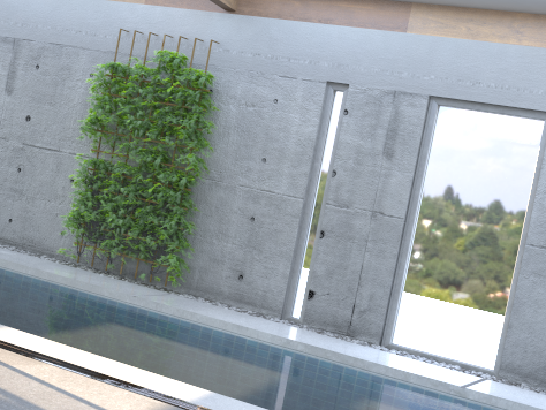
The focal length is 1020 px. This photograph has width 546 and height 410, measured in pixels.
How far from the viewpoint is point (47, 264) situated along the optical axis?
36.9 feet

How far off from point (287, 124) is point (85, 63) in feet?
8.96

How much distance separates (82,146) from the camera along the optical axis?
11.8 meters

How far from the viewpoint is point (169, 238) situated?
10938mm

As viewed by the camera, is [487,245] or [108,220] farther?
[108,220]

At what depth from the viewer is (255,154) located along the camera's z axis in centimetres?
1074

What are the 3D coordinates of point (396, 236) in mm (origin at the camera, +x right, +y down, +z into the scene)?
(1202, 309, 10001)

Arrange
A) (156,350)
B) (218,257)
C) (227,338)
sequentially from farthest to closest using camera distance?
1. (218,257)
2. (227,338)
3. (156,350)

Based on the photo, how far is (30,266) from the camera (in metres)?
10.8

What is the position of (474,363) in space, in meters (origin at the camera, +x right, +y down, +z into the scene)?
(1.89, 1.49, 9.67)

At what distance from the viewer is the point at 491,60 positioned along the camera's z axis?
969 centimetres

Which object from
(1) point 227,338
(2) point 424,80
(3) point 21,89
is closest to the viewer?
(1) point 227,338

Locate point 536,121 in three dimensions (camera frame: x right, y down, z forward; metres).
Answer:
(2.43, -0.77, 9.55)

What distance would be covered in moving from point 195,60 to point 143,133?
3.19 feet

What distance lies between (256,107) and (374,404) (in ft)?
13.6

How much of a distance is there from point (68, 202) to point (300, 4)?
3534 millimetres

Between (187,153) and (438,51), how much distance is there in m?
2.94

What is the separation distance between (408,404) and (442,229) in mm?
2491

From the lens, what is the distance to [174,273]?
1093cm

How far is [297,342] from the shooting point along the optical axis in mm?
9327

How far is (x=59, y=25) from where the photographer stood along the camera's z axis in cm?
1200

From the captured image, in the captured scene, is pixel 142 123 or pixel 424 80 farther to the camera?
pixel 142 123

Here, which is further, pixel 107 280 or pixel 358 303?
pixel 107 280
